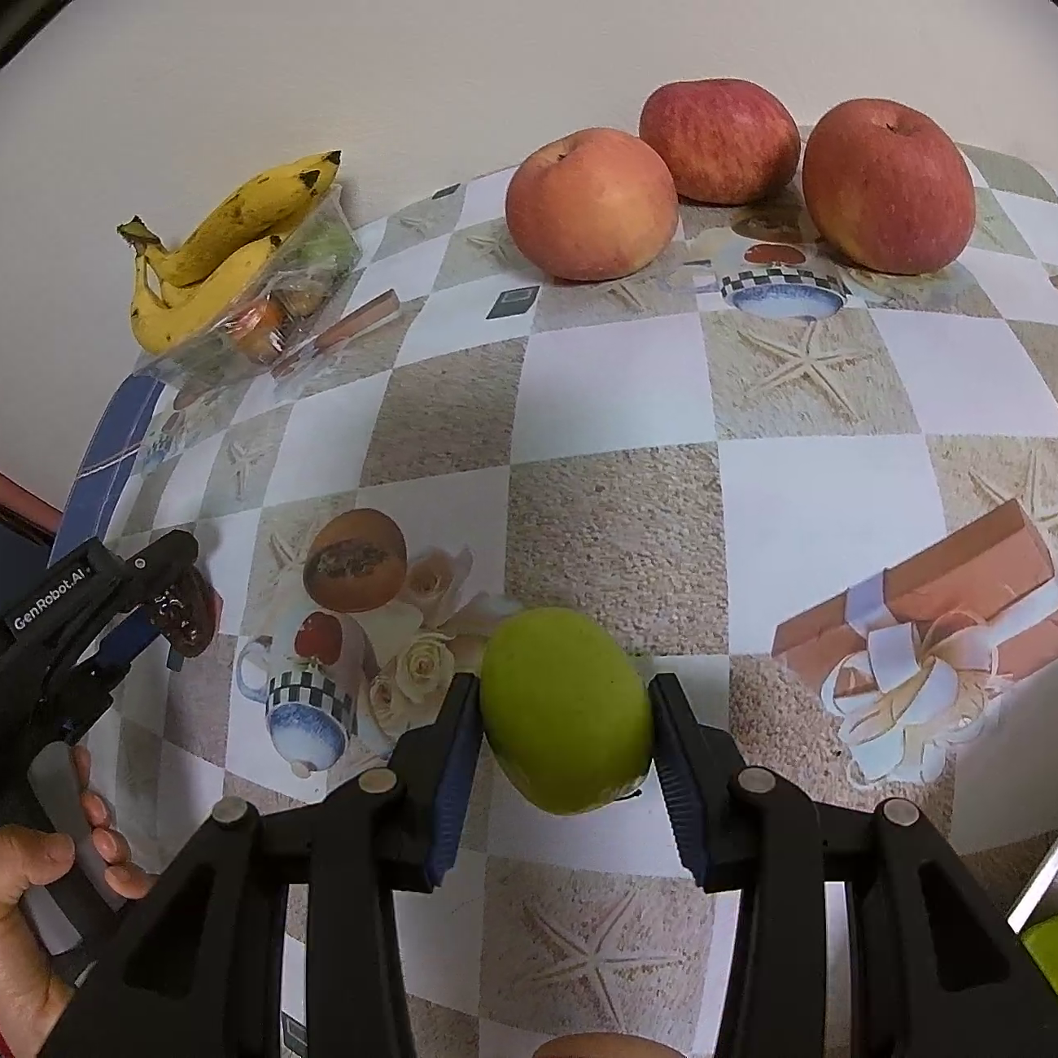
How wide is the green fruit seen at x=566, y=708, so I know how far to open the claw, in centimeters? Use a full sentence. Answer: The estimated width of the green fruit seen at x=566, y=708 is 3.6 cm.
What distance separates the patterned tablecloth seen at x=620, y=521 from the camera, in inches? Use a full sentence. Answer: In camera coordinates, the patterned tablecloth seen at x=620, y=521 has a depth of 5.8 in.
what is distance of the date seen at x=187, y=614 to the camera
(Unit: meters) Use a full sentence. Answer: In camera coordinates, the date seen at x=187, y=614 has a depth of 0.184 m.
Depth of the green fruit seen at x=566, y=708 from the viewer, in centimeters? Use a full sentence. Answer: Relative to the camera, the green fruit seen at x=566, y=708 sits at a depth of 10.0 cm.
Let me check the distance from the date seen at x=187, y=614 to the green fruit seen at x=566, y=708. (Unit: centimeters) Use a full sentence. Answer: The real-world distance between the date seen at x=187, y=614 and the green fruit seen at x=566, y=708 is approximately 19.4 cm.
